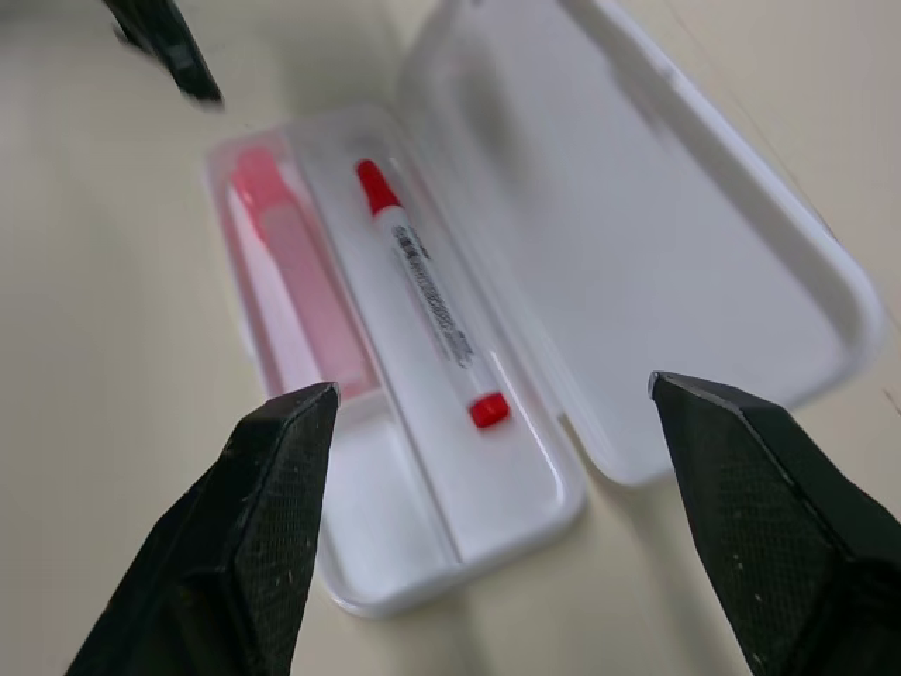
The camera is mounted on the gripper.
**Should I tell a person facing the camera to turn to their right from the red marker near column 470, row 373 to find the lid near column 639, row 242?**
no

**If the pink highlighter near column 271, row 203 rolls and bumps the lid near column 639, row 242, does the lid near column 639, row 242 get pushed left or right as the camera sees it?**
right

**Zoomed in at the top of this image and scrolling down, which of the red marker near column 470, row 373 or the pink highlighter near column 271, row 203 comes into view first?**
the pink highlighter

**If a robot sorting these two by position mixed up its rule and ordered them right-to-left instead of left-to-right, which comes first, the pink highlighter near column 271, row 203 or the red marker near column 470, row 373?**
the red marker

